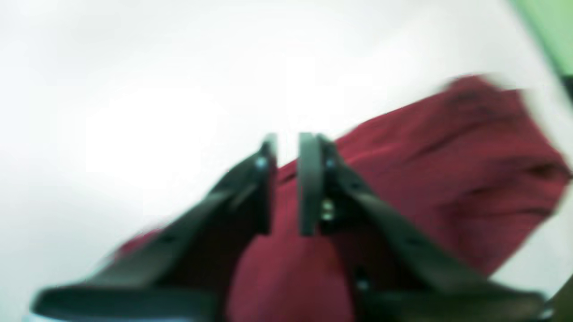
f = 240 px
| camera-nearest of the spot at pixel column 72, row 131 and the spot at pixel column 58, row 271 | The spot at pixel column 58, row 271. |
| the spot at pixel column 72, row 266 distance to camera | 5.9 inches. |
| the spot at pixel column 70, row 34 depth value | 7.7 inches. |
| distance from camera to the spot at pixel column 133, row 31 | 8.2 inches. |
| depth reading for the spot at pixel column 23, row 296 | 5.6 inches. |
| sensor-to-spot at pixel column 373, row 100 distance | 9.6 inches. |
